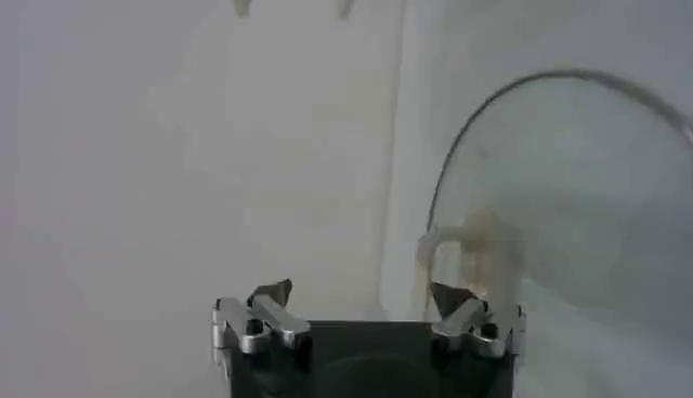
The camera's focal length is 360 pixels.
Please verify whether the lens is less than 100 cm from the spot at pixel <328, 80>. yes
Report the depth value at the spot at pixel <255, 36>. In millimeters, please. 484 mm
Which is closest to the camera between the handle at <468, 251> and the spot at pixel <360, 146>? the handle at <468, 251>
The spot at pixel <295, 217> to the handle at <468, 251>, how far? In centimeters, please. 29.1 cm
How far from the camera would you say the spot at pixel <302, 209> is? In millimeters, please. 546 mm
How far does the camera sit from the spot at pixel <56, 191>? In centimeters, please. 47.9 cm
